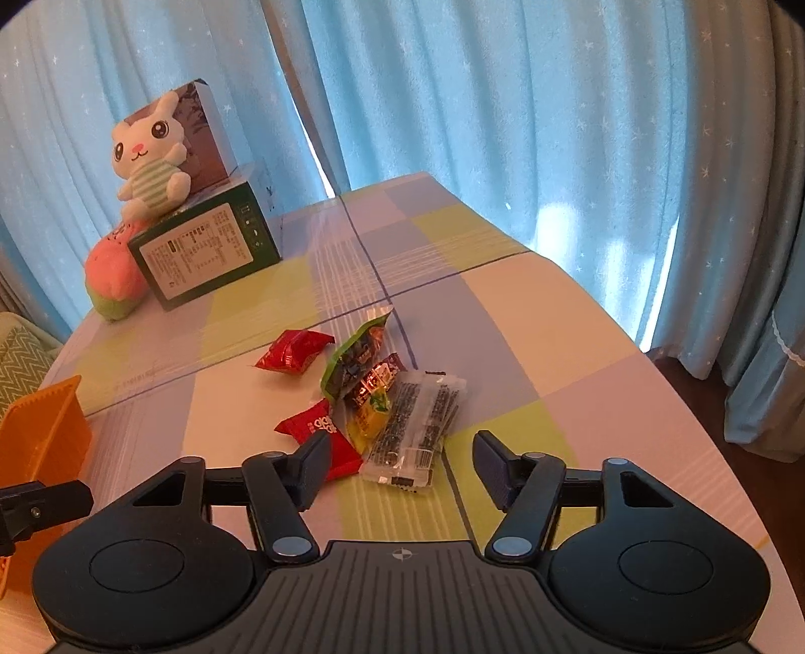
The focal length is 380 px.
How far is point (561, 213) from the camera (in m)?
0.78
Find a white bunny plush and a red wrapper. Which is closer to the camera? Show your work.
White bunny plush: pixel (149, 153), depth ≈ 38.4 cm
Red wrapper: pixel (295, 350), depth ≈ 30.9 cm
Comparison: 30.9 < 38.4
Closer: red wrapper
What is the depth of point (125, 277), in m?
0.47
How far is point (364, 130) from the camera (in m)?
0.69
